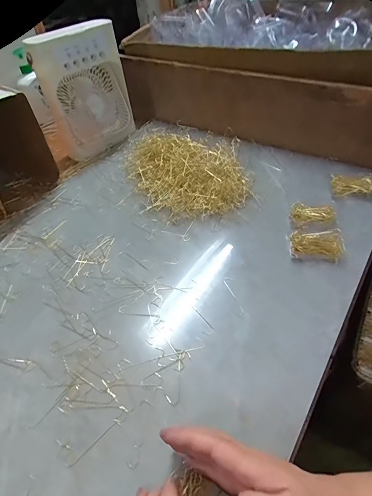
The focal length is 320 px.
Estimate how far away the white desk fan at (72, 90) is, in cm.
74.7
